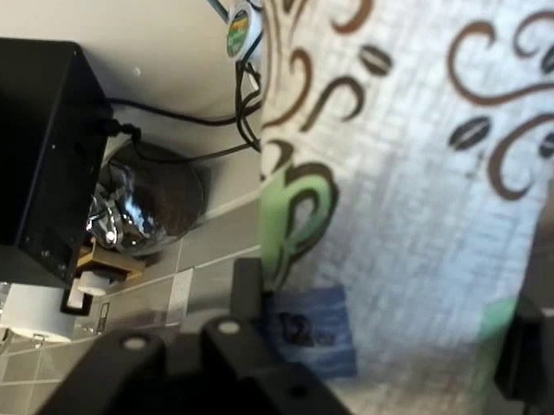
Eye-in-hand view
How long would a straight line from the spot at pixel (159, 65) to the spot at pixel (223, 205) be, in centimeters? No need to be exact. The 3D distance between the spot at pixel (159, 65) and the spot at pixel (223, 205) comes to 34 centimeters.
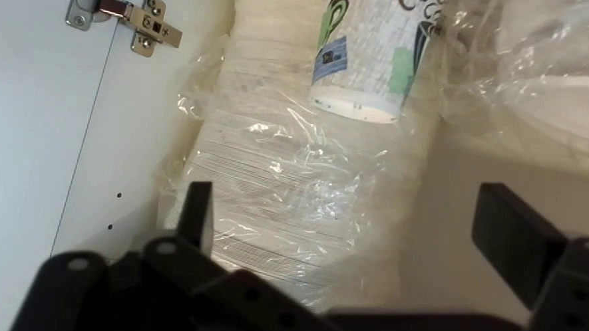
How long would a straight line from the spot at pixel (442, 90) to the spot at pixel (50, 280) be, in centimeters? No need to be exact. The 3D distance between the spot at pixel (442, 90) and the spot at pixel (50, 280) comes to 33 centimeters.
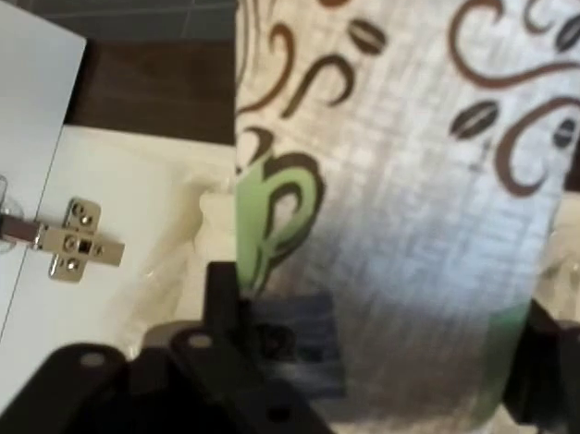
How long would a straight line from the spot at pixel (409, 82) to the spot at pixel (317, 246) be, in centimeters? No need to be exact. The 3D distance between the spot at pixel (409, 82) and the spot at pixel (317, 246) comes to 3 centimeters.
